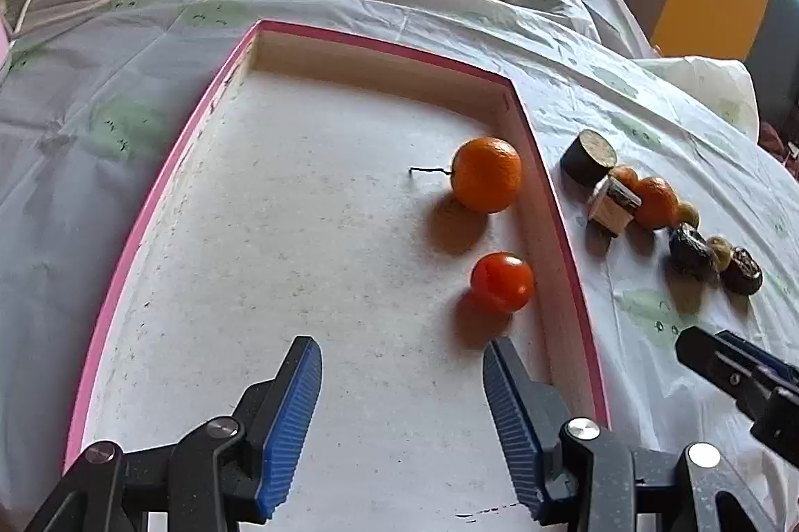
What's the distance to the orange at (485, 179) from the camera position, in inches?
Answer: ~8.2 inches
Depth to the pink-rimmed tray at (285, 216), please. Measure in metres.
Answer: ~0.195 metres
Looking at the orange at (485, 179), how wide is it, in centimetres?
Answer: ~3.6 centimetres
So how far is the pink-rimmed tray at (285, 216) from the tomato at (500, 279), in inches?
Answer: ~4.0 inches
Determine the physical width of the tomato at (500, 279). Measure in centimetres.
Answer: ~2.9 centimetres
